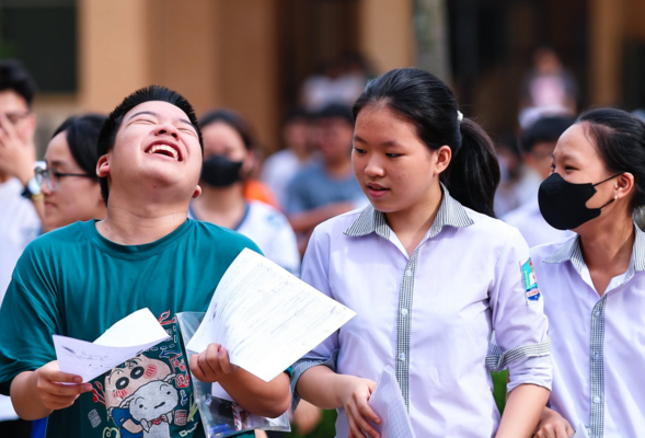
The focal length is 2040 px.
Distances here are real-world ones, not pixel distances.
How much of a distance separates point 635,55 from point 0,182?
21.4m

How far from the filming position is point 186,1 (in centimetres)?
2666

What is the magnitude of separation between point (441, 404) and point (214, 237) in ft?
2.56

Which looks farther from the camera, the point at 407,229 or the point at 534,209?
the point at 534,209

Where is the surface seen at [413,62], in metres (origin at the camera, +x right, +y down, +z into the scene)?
(1.15, -1.97, 25.77)

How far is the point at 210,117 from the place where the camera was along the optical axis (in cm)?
1071

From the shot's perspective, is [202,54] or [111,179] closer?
[111,179]

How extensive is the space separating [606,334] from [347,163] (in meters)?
8.68

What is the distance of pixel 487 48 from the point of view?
36551 mm

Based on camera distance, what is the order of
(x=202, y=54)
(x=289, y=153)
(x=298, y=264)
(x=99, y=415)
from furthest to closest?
(x=202, y=54) → (x=289, y=153) → (x=298, y=264) → (x=99, y=415)

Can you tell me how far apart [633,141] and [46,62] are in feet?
81.1

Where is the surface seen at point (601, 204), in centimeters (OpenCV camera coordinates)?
(87, -5, 633)

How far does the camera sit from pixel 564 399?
6.12 m

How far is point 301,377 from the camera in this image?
580 centimetres

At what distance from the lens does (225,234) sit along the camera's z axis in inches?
224

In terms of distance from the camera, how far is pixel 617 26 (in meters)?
30.5

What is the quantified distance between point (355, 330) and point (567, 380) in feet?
2.90

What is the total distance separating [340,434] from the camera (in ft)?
19.3

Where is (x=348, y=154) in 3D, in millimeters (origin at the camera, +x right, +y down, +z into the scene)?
(189, -461, 14684)

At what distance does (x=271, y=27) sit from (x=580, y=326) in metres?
24.0

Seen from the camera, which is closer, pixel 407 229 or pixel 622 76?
pixel 407 229

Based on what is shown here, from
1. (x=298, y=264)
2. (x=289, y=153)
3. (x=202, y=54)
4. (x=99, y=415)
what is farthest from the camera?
(x=202, y=54)

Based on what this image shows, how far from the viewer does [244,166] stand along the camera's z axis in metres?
10.5
